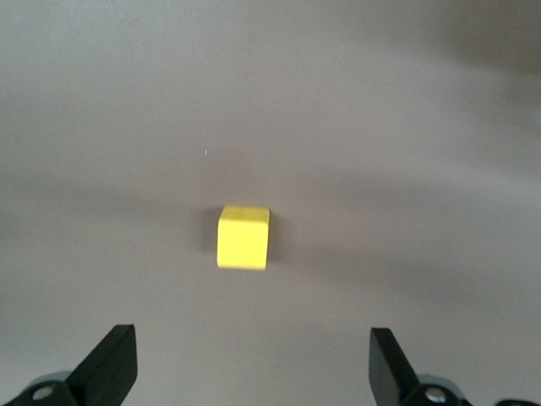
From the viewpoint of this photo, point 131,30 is 15.4 inches away.
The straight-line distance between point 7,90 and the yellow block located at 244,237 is 11.3 inches.
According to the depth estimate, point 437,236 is 17.5 inches from the camera.
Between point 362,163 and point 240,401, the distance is 13.3 inches.
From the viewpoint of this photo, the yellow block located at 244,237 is 15.6 inches away.
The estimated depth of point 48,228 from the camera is 17.9 inches.
